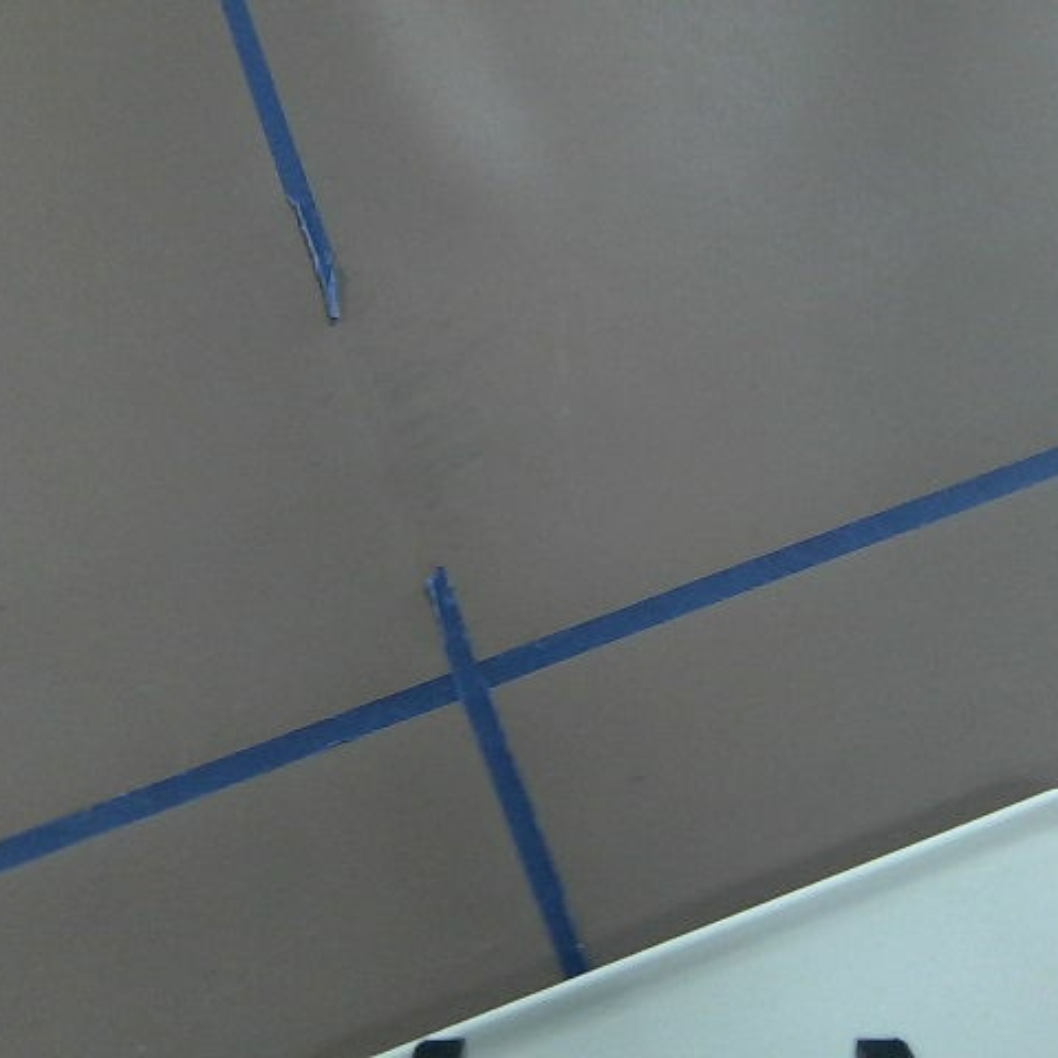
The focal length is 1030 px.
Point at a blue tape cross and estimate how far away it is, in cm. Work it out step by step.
Pixel: (472, 693)
Endpoints: (431, 577), (576, 972)
Span in pixels = sqrt((576 - 431)**2 + (972 - 577)**2) = 421 px
True span ~ 13.8 cm
Distance = focal length * true span / span in pixels = 1030 * 13.8 / 421 = 33.8 cm
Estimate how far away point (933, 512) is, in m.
0.364
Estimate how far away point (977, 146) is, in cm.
40.7
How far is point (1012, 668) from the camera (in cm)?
34.8
